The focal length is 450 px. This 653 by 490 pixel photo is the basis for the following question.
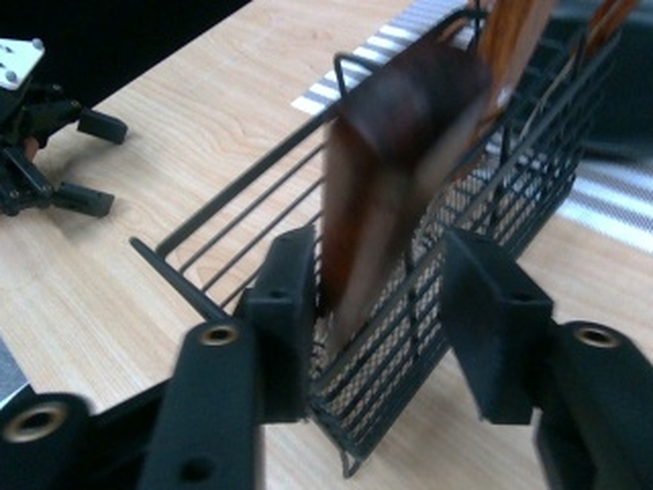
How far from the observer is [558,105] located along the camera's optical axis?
0.18 metres

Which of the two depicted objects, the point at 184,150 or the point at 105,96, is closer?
the point at 184,150

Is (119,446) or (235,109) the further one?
(235,109)

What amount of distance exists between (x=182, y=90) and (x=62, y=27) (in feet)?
1.18

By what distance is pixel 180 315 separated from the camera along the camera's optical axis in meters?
0.30

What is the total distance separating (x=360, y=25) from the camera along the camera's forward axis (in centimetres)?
48.1

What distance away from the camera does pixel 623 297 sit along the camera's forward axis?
0.802 feet

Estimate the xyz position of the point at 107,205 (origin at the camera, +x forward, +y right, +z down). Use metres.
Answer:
(0.361, -0.177, -0.032)

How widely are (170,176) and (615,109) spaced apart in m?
0.36

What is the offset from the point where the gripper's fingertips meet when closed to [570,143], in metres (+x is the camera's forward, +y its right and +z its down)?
(0.123, 0.120, -0.061)

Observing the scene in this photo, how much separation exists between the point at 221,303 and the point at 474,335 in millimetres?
232

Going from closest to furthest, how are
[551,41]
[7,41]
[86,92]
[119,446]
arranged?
[119,446], [7,41], [551,41], [86,92]

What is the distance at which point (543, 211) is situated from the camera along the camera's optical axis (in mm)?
268

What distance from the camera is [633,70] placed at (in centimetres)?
34.2

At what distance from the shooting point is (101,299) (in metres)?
0.32

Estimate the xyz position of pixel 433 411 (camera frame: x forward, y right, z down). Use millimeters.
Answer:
(230, 56, 87)

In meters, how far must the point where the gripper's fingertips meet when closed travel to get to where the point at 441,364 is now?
0.15

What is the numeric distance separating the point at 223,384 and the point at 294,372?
0.066 ft

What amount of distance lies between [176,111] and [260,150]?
0.412ft

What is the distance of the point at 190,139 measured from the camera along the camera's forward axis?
41.4cm

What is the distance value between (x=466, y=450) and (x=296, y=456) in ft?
0.28

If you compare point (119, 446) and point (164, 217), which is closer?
point (119, 446)

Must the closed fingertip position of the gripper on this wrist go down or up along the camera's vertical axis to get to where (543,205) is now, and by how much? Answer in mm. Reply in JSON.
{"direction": "up", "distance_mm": 30}

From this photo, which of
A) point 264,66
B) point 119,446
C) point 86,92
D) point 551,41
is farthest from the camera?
point 86,92

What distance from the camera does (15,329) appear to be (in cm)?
32.0

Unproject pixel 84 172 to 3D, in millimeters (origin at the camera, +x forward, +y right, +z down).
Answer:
(417, -225, -68)

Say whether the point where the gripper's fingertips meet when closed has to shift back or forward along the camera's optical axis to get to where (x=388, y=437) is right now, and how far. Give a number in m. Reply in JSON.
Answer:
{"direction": "forward", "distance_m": 0.115}
